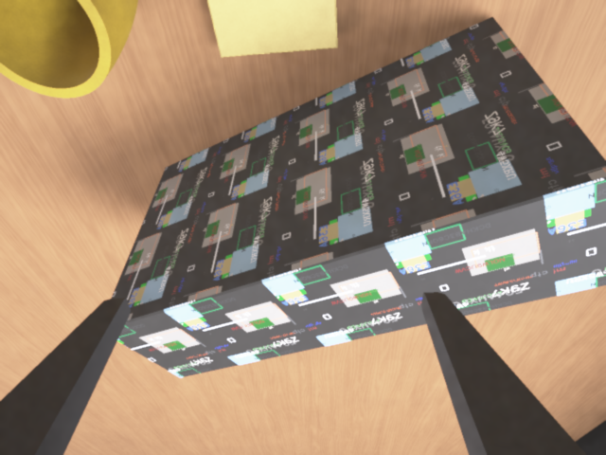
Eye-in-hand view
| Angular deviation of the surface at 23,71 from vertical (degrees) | 3 |
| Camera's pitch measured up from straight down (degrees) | 47 |
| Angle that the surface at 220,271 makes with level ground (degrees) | 90 |
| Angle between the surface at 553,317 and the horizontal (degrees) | 0 |
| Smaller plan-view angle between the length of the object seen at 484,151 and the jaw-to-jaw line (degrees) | 26 |
